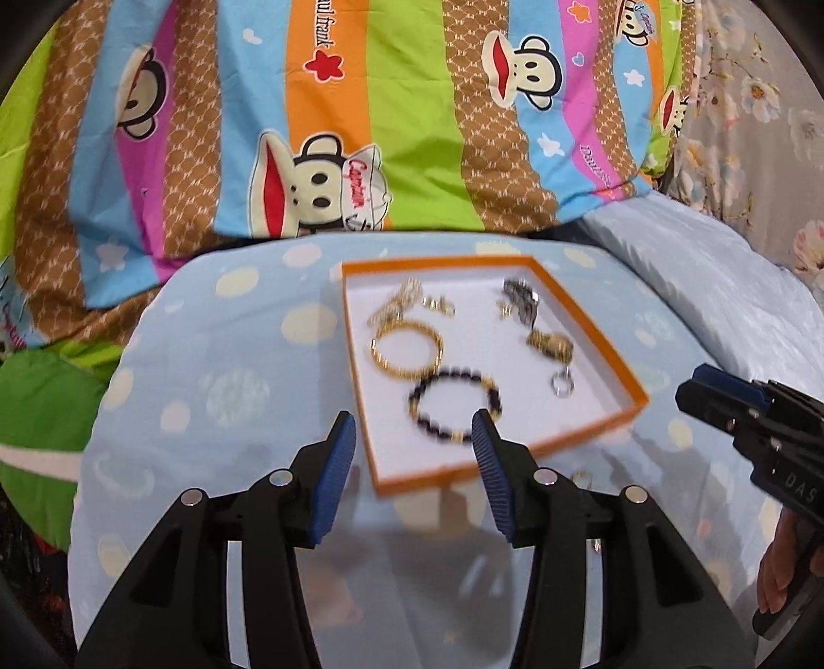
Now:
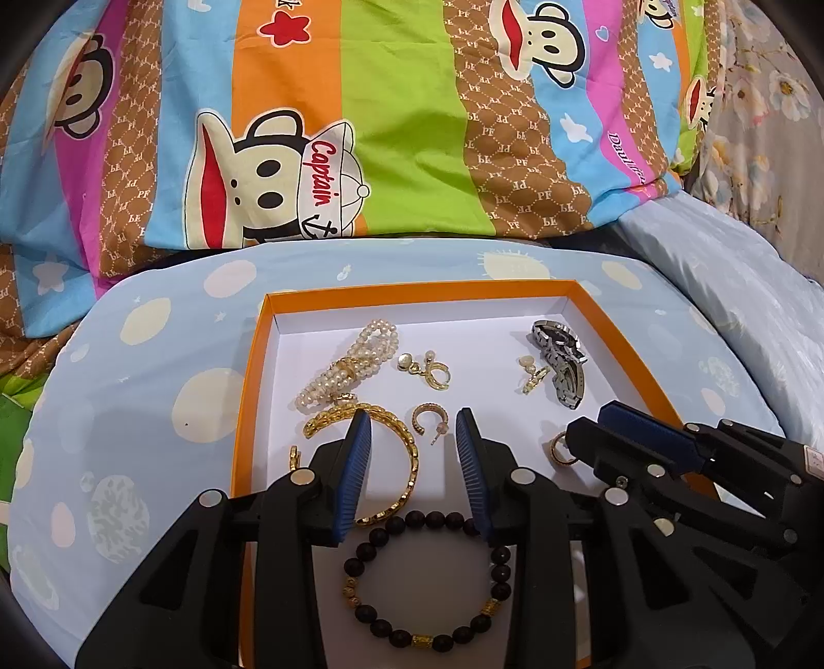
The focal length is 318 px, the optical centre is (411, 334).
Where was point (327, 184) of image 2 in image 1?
[361, 192]
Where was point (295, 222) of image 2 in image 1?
[340, 219]
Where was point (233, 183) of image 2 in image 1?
[293, 188]
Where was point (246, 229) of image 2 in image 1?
[301, 223]
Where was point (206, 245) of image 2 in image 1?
[268, 234]
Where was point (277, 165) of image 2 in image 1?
[325, 177]
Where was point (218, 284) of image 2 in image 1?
[295, 259]
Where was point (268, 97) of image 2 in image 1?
[314, 122]
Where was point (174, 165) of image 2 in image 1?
[238, 171]
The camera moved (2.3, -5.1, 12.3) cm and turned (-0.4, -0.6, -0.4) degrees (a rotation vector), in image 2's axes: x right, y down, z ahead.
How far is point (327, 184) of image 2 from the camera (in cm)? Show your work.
Same point in image 1: (361, 192)
Lens distortion: too large to triangulate
Depth ≈ 31.1 cm
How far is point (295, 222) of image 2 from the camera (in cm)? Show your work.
Same point in image 1: (340, 219)
Lens distortion: too large to triangulate
Depth ≈ 29.2 cm
